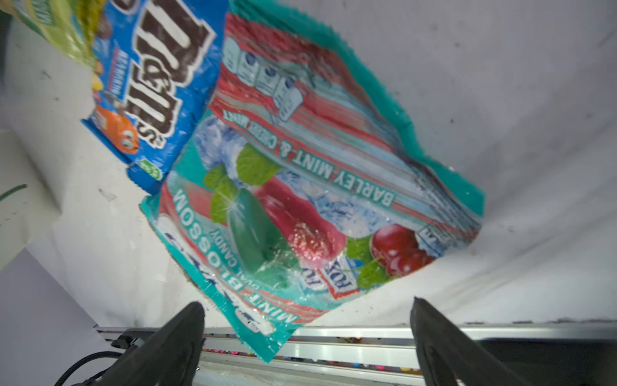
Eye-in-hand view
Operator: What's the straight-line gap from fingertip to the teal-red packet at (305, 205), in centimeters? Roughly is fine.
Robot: 4 centimeters
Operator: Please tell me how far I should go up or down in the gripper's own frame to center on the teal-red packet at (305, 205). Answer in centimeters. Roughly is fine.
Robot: 4 centimeters up
